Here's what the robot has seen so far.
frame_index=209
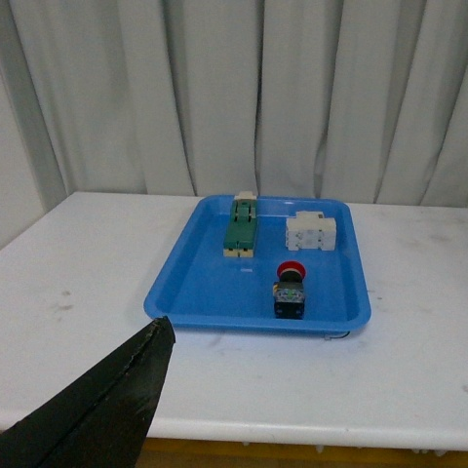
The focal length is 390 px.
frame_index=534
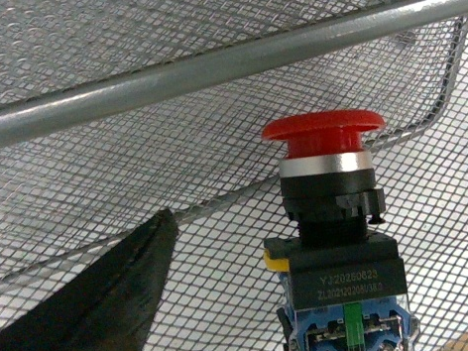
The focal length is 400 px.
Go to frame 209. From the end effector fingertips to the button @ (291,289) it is 14.8 inches.
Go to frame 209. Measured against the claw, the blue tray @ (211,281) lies left.
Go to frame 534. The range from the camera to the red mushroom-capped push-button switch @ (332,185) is 4.5 inches.
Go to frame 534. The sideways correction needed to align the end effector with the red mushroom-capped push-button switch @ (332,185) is 0.1 inches right.
